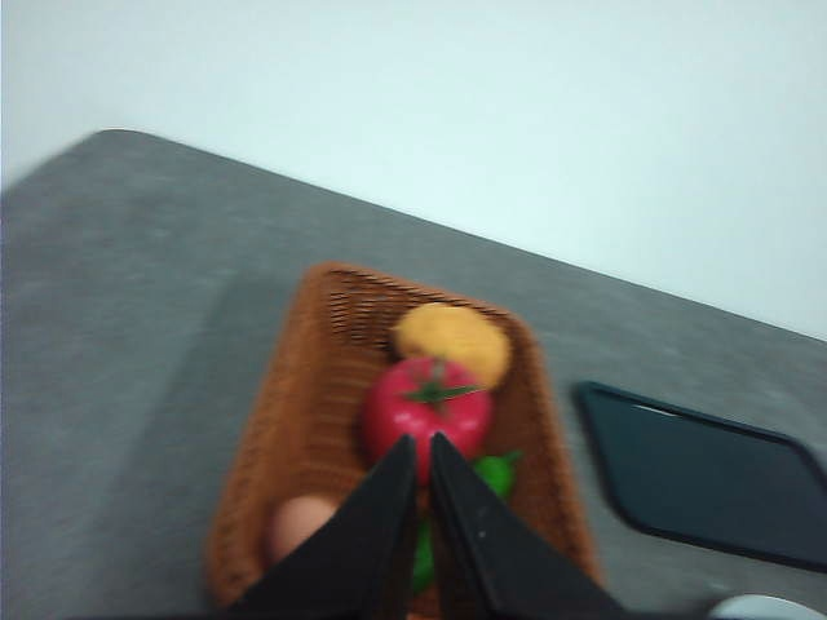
- Which sideways direction, as seen in the image, moves the gripper toward the green pepper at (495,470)?
A. right
B. left
- A
- which way from the gripper is the brown wicker basket at (300,448) in the image, left or right?
A. left
B. right
- A
- If we drive the gripper forward 10 centimetres, do the fingertips stop short of the point where they'd be even with the green pepper?
A. Yes
B. No
- A
